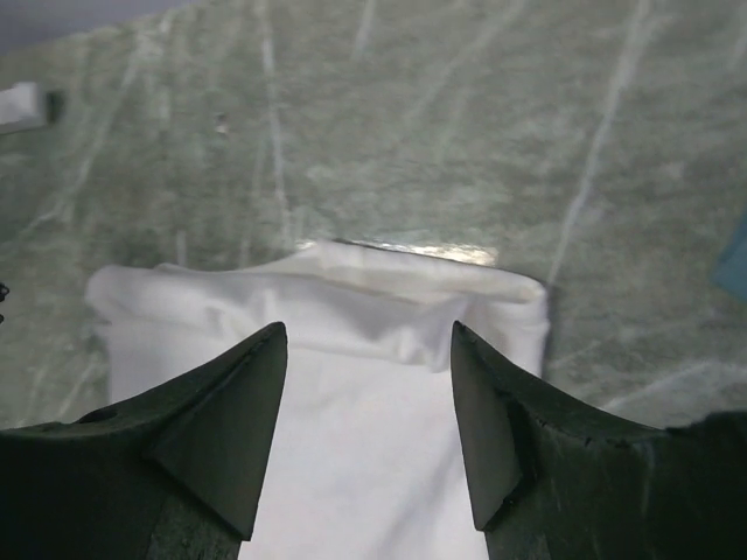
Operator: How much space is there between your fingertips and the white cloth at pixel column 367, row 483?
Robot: 14.5 centimeters
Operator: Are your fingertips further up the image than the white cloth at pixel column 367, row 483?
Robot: yes
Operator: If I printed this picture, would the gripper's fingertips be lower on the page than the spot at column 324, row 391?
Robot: no
